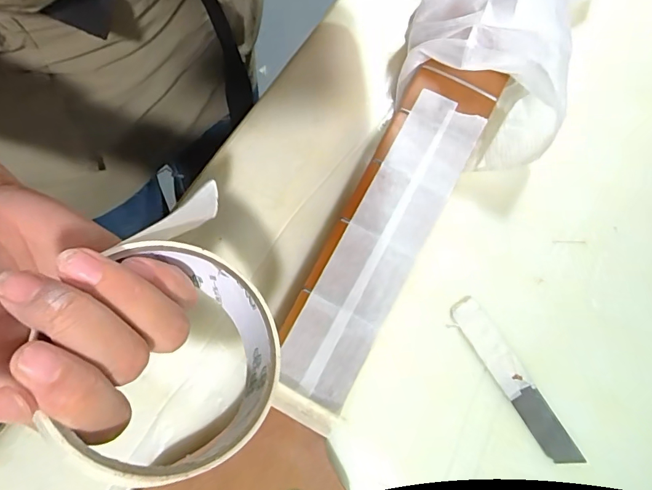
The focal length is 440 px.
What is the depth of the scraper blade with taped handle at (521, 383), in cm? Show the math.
Edges: (458, 302), (572, 462)
Actual size ≈ 11.3 cm
Size in pixels = sqrt((572 - 458)^2 + (462 - 302)^2) = 196 px
Depth = focal length * actual size / size in pixels = 440 * 11.3 / 196 = 25.4 cm
